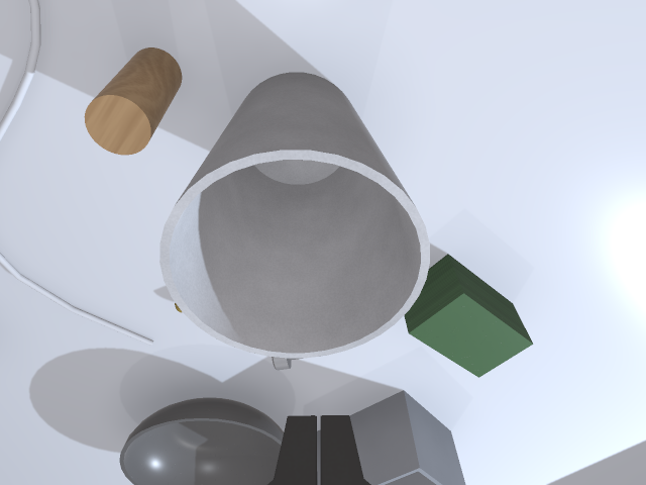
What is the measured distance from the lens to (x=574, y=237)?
29.1cm

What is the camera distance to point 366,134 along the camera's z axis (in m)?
0.176

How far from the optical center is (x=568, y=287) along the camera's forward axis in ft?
1.038

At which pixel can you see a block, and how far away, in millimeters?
(465, 318), 279 millimeters

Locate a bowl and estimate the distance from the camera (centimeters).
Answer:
(203, 446), 40.7 centimeters

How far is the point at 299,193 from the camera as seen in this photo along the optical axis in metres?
0.251

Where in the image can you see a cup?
[295,228]

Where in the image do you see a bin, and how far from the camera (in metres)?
(403, 445), 0.347 metres

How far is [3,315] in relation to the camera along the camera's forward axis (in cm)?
31.1

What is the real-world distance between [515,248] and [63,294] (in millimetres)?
284

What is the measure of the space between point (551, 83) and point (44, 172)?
26.0 centimetres

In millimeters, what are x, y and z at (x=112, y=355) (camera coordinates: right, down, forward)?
(-149, 80, 339)

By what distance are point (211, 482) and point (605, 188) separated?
14.75 inches

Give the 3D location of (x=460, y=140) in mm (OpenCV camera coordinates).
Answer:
(72, -53, 249)

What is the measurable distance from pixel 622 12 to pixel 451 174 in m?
0.103

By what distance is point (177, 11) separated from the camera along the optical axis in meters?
0.207

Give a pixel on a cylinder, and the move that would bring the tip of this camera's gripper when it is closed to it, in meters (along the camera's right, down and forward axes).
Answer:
[133,102], offset (-0.066, -0.095, 0.061)

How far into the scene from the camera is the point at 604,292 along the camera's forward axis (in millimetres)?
321

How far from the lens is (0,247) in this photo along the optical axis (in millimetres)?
278
